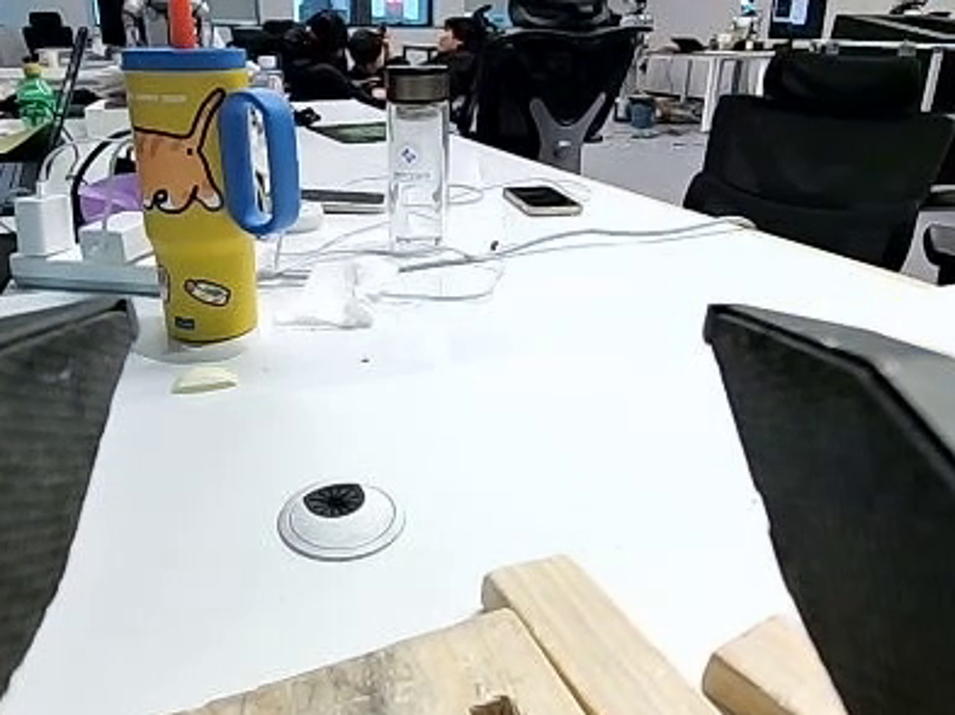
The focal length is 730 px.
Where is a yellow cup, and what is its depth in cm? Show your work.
Location: (193, 98)
Endpoints: (202, 50), (240, 334)
Span in the image = sqrt((240 - 202)**2 + (334 - 50)**2) = 287 px
Actual span ~ 20.7 cm
Distance from the camera = focal length * actual span / span in the image = 730 * 20.7 / 287 = 52.7 cm
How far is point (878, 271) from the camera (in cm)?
69.0
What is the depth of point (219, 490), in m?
0.372
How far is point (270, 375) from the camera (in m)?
0.497
